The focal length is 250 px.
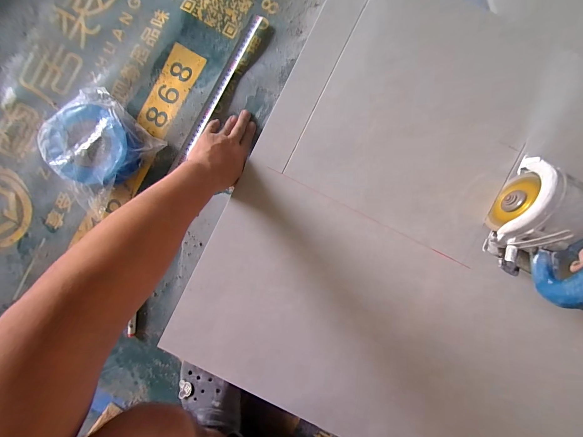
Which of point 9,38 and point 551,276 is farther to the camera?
point 9,38

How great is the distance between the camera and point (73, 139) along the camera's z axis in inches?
17.14

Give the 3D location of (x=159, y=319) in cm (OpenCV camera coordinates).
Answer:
(-25.7, 19.7, 48.7)

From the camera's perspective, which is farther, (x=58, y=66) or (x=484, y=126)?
(x=58, y=66)

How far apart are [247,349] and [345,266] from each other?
22.1cm

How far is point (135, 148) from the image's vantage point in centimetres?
44.2

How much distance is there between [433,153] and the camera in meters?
0.412

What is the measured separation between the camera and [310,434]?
1.598 ft

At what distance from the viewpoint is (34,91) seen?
0.485m

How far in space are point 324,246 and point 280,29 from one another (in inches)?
16.31

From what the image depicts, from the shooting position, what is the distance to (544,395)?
0.433 m

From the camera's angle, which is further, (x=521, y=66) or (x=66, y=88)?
(x=66, y=88)

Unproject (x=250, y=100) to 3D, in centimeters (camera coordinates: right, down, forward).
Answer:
(-7.8, -22.4, 47.7)

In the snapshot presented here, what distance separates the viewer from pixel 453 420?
42.9cm

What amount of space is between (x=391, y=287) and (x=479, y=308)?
0.156 m

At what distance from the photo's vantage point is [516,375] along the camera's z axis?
438 millimetres

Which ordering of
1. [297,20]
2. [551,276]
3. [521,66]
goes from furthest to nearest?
[297,20]
[521,66]
[551,276]

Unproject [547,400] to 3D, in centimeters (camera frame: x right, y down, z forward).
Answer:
(44.1, 31.4, 43.3)

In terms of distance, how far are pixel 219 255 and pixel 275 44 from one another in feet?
1.325

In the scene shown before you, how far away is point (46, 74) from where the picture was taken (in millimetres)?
477

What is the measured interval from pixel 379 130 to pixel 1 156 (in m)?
0.728

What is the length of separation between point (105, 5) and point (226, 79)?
0.279m

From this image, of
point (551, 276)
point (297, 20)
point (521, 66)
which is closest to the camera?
point (551, 276)
